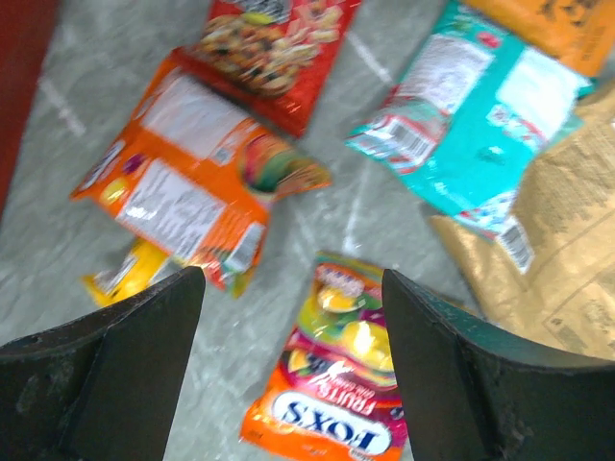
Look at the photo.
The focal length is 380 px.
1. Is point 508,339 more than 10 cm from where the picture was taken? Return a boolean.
false
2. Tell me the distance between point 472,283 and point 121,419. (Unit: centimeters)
around 27.8 cm
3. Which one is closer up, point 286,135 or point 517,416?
point 517,416
